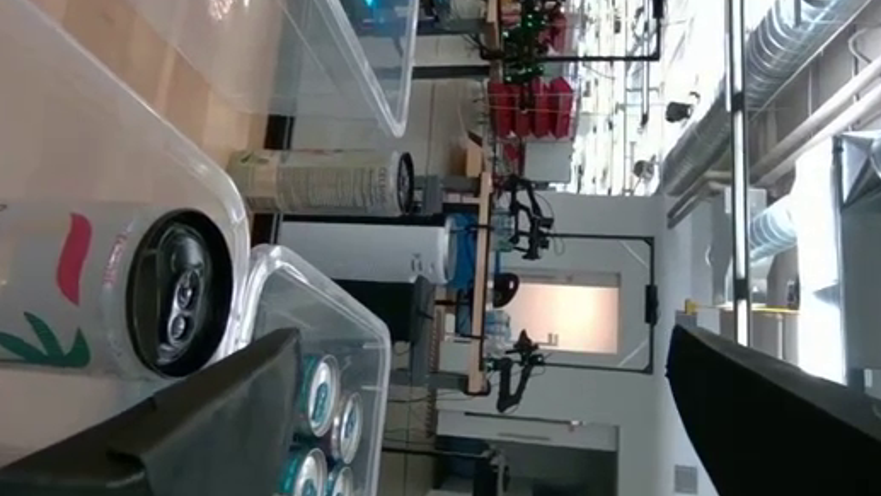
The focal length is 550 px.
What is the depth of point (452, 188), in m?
3.361
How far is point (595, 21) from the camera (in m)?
4.149
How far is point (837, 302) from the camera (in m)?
2.714
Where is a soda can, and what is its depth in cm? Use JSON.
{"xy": [317, 401], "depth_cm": 34.7}
